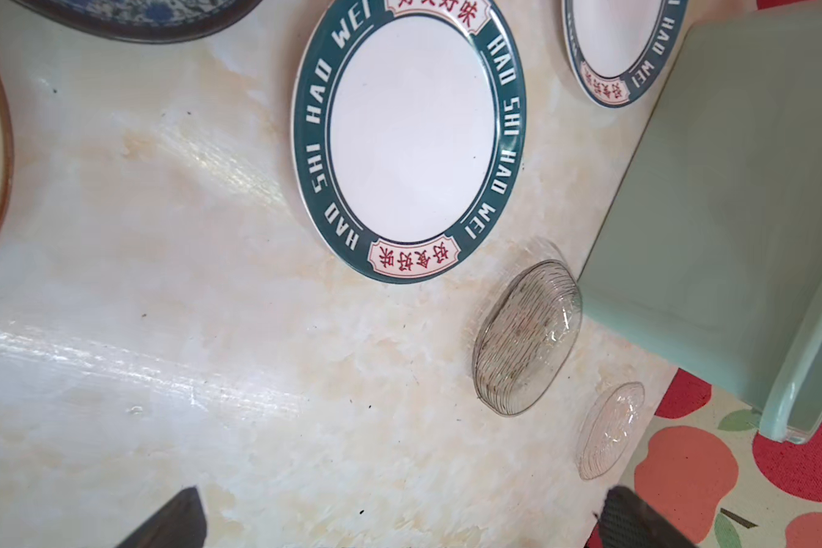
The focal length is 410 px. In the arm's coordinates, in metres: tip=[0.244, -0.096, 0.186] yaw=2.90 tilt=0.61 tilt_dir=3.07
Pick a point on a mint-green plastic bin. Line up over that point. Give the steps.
Mint-green plastic bin: at (786, 170)
Spot straight below the gripper: (219, 269)
Offset right in the picture ≈ 0.405 m
Offset up in the picture ≈ 0.035 m
Picture right, in the arm's axes = (cos(yaw), sin(yaw)) = (cos(2.90), sin(2.90)) = (-0.971, 0.239)
Picture up, in the arm's axes = (-sin(yaw), cos(yaw)) = (-0.239, -0.971)
Move = offset right × picture right + offset up × picture up = 0.405 × (-0.971, 0.239) + 0.035 × (-0.239, -0.971) = (-0.402, 0.063) m
Target = tip + move = (0.244, -0.096) + (-0.402, 0.063) = (-0.158, -0.033) m
Distance to move = √((-0.402)² + 0.063²) = 0.407 m
Lined up already (within 0.02 m)? 0.407 ≥ 0.02, so no
